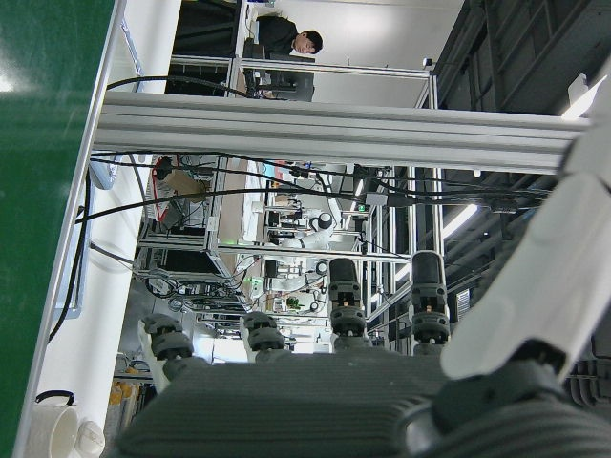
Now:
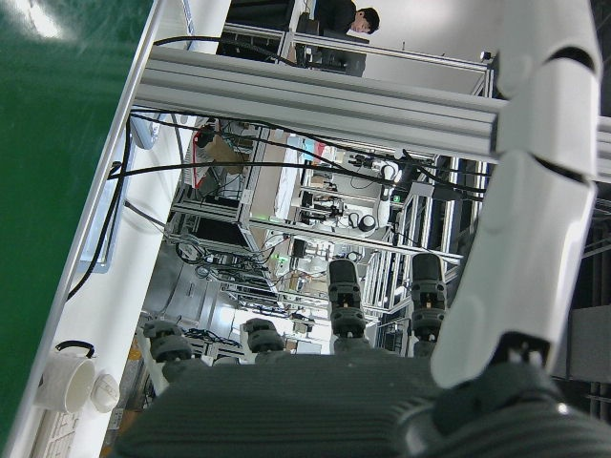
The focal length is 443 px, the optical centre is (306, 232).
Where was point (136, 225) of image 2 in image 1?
[103, 266]
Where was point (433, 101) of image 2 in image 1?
[377, 116]
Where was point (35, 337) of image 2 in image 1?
[21, 385]
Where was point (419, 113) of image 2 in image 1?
[365, 128]
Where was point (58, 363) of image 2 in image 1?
[39, 414]
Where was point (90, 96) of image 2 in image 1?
[51, 149]
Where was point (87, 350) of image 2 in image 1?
[67, 399]
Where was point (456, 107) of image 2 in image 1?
[398, 119]
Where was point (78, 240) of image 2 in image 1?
[53, 287]
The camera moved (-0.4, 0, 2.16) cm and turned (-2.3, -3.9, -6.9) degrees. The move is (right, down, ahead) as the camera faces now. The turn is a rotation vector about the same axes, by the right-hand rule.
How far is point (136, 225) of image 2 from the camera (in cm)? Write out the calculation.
Match in image 1: (103, 266)
Lens distortion: small
Without the rotation = (103, 266) rotated by (2.3, 3.9, 6.9) degrees = (137, 225)
Parallax in x = 137 - 136 = 1 px, too small to triangulate
Depth ≈ 101.6 cm
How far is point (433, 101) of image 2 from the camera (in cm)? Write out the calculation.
Match in image 1: (377, 116)
Lens distortion: small
Without the rotation = (377, 116) rotated by (2.3, 3.9, 6.9) degrees = (424, 106)
Parallax in x = 424 - 433 = -9 px, too small to triangulate
Depth ≈ 46.6 cm
